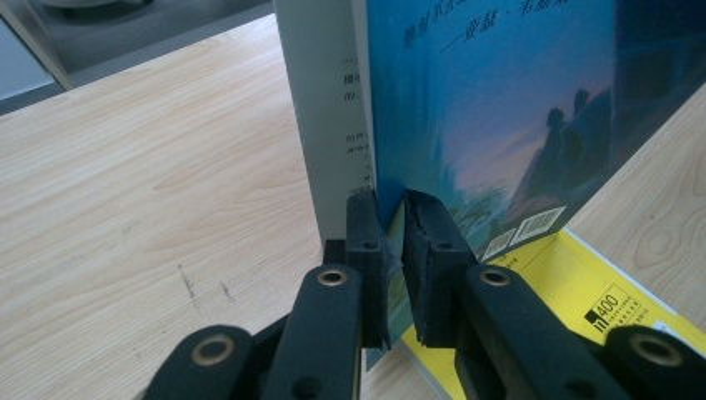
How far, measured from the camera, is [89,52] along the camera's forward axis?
1435 mm

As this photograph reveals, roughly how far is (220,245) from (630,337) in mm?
258

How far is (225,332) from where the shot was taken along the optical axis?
0.061 m

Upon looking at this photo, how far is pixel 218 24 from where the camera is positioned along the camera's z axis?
60.82 inches

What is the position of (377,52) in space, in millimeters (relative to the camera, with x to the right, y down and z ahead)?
(4, -28, 68)

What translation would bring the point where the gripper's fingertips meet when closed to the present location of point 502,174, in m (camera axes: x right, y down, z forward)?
(0.055, -0.019, 0.044)

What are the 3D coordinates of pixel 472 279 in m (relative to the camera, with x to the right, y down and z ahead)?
(0.023, 0.015, 0.071)

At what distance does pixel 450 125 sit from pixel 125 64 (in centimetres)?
166.5

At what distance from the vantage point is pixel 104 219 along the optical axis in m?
0.285

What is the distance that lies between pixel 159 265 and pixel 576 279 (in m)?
0.291

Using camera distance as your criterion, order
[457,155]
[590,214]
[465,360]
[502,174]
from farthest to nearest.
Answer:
1. [590,214]
2. [502,174]
3. [457,155]
4. [465,360]

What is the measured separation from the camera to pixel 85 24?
154.8 cm

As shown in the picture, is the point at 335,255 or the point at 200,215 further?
the point at 200,215

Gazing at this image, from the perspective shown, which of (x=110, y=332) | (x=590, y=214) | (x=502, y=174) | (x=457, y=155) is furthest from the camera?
(x=590, y=214)

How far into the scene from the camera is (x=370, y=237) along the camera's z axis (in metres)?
0.082

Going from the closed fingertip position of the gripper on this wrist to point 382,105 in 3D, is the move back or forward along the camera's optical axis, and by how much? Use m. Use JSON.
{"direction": "back", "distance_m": 0.037}

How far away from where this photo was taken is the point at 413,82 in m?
0.077

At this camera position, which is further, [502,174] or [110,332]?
[110,332]

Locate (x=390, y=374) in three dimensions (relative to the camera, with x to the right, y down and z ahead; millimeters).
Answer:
(23, 106, 220)

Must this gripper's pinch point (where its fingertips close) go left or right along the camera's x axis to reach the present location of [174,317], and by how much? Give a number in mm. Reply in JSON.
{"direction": "left", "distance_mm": 130}

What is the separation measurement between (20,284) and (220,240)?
0.140 meters

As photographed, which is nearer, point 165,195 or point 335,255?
point 335,255

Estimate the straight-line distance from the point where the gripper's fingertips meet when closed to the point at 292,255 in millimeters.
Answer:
165

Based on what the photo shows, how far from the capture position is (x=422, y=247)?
82 mm

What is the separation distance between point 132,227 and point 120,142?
3.98 inches

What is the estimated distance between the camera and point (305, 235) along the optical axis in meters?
0.275

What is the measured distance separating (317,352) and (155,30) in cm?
184.3
